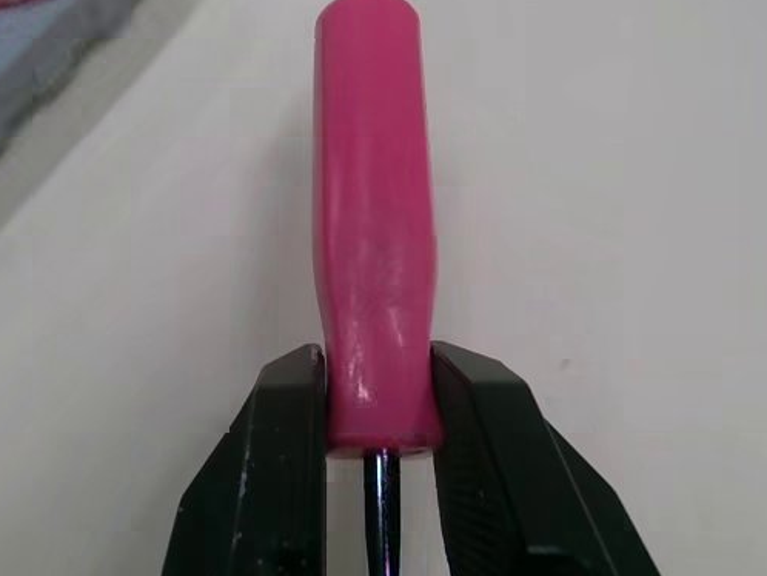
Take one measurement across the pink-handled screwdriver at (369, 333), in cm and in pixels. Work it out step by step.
Real size: about 1.6 cm
Edges: (325, 335), (429, 332)
Size in the image = sqrt((429 - 325)^2 + (335 - 332)^2) = 104 px
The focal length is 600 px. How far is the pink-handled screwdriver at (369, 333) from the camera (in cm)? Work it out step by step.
Depth = focal length * real size / size in the image = 600 * 1.6 / 104 = 9.2 cm
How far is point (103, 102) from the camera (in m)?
0.155
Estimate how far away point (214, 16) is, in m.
0.172
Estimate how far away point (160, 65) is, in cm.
16.3
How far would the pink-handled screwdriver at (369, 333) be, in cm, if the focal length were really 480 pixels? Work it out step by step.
Depth = focal length * real size / size in the image = 480 * 1.6 / 104 = 7.4 cm
